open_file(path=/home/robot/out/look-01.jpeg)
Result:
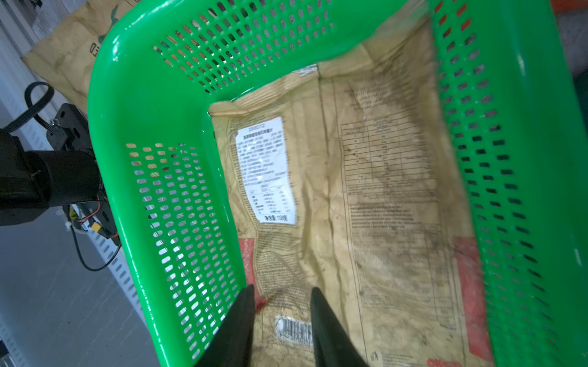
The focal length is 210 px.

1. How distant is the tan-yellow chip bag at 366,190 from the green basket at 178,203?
Around 0.167 metres.
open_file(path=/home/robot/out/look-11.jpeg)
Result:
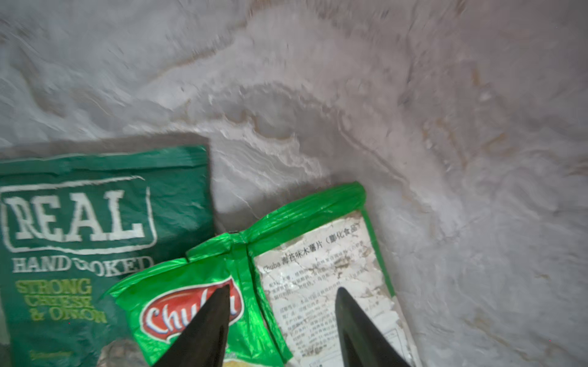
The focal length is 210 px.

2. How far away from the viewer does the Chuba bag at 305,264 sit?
Depth: 0.121 metres.
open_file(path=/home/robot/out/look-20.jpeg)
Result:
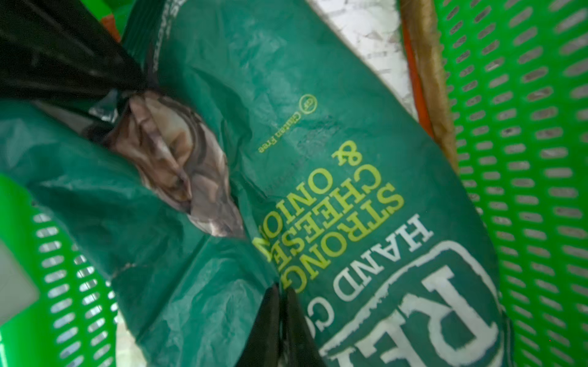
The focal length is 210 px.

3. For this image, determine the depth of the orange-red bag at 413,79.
Its depth is about 0.123 metres.
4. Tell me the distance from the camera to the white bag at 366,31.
I'd estimate 0.122 metres.
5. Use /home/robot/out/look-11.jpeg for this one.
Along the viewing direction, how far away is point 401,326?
Point 401,326 sits about 0.133 metres away.
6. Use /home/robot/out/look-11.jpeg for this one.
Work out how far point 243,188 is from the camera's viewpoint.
0.144 metres, roughly.
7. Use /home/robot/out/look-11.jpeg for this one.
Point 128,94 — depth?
0.144 metres.
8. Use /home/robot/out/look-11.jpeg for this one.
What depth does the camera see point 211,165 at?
0.144 metres or so.
